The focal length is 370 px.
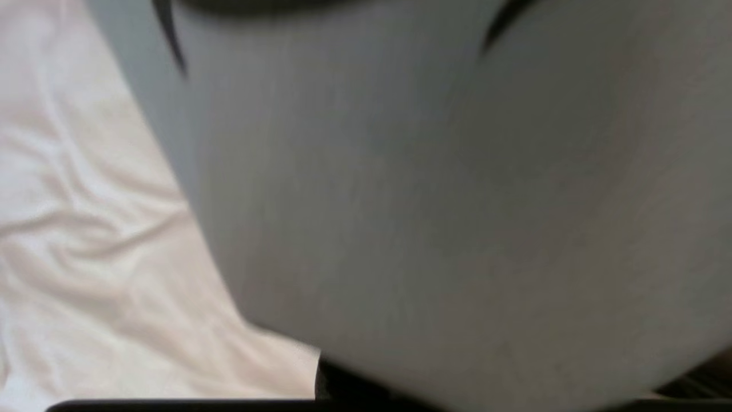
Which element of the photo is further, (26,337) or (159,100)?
(26,337)

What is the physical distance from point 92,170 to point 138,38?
127 mm

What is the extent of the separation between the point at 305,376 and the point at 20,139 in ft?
1.11

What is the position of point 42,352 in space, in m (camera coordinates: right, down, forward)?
(-0.342, 0.151, 0.389)

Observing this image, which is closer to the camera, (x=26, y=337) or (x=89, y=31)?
(x=89, y=31)

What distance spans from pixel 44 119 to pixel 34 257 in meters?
0.14

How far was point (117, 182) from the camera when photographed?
329 millimetres

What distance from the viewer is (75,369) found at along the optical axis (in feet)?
1.27

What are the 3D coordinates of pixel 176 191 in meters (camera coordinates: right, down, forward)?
(-0.163, -0.015, 0.316)

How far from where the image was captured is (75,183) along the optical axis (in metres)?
0.34

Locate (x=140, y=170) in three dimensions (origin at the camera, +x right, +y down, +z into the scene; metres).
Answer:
(-0.197, -0.033, 0.321)

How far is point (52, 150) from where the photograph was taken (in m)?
0.34

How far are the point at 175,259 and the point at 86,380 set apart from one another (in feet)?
0.63

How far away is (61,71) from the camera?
1.046 ft

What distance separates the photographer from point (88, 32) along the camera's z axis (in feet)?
1.00

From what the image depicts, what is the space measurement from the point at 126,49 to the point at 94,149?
94 mm

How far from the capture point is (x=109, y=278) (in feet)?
1.16

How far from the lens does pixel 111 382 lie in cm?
38.1

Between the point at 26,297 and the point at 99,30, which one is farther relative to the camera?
the point at 26,297

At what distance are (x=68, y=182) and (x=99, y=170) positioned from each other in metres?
0.04

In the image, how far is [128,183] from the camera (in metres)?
0.33
